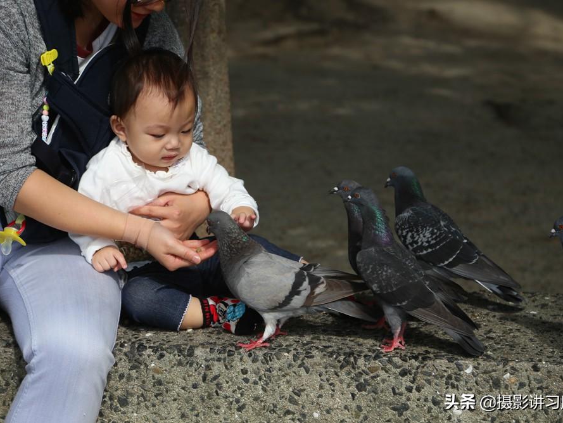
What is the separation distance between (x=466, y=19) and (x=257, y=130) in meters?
11.6

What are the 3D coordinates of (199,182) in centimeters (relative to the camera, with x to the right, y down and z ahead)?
(-30, -11, 562)

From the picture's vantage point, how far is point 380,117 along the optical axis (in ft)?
55.1

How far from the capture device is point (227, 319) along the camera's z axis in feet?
18.6

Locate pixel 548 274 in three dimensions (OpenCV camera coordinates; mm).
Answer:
(1764, 414, 10135)

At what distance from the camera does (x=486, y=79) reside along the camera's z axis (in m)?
19.7

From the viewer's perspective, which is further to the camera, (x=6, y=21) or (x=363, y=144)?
(x=363, y=144)

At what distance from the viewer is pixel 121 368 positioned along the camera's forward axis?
17.4ft

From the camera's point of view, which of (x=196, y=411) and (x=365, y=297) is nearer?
(x=196, y=411)

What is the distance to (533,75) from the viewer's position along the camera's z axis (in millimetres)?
19956

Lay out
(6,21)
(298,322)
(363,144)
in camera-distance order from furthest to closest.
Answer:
(363,144) → (298,322) → (6,21)

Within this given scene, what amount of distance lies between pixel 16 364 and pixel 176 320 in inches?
24.0

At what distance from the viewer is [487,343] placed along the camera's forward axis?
554 centimetres

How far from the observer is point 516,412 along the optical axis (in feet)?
16.7

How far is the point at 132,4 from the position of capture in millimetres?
4974

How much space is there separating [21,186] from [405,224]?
1811 mm

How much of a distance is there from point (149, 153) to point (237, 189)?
0.52 meters

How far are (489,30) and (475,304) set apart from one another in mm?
19724

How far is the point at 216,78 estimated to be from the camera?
783cm

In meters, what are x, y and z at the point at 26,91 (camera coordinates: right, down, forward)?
(-0.83, -0.39, 4.98)

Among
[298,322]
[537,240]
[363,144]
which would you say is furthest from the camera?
[363,144]

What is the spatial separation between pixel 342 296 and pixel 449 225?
92 centimetres

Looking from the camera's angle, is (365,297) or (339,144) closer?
(365,297)
